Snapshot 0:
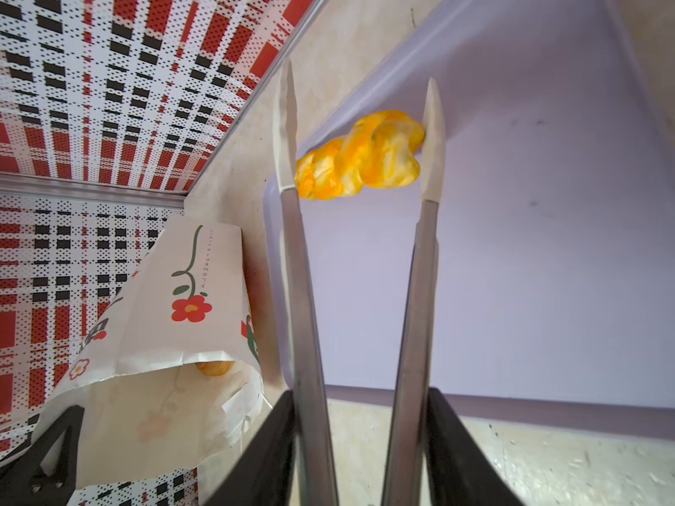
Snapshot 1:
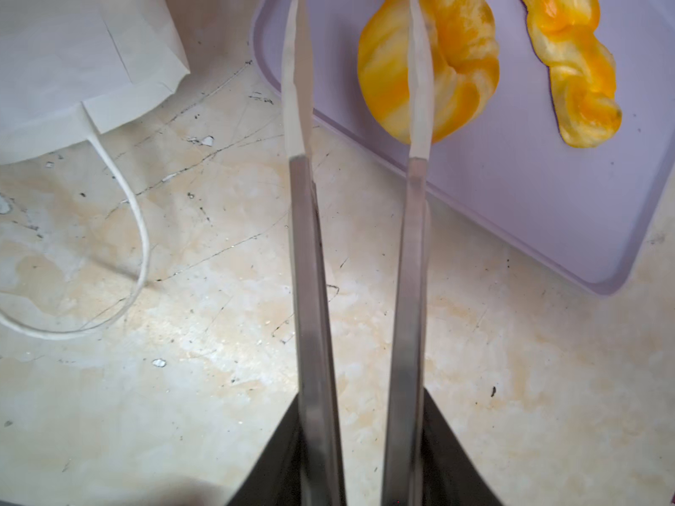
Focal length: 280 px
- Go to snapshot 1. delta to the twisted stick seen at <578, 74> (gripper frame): Right 18.1 centimetres, up 10.1 centimetres, forward 20.0 centimetres
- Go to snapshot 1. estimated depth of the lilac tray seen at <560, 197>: 25.9 centimetres
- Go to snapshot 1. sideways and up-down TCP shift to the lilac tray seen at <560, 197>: Right 18.9 centimetres, up 0.9 centimetres
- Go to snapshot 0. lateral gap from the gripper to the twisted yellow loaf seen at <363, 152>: Right 0.7 centimetres
